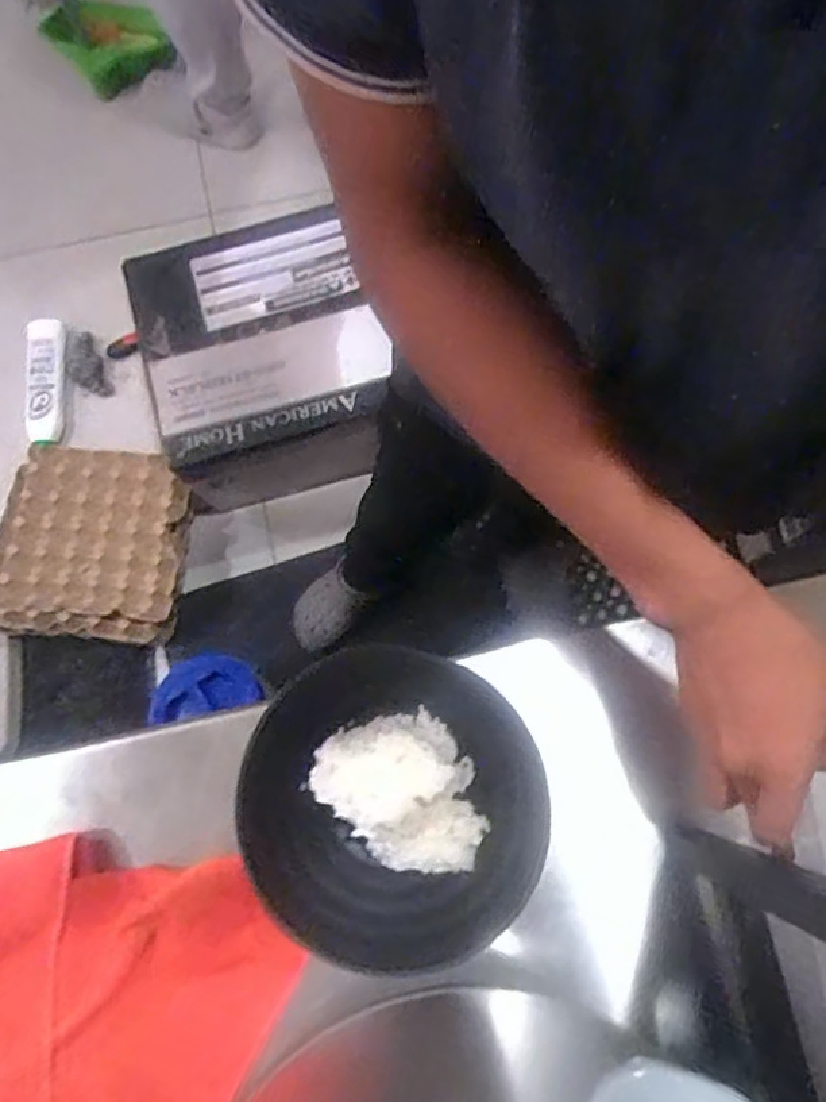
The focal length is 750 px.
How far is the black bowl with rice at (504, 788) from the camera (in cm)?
47.3
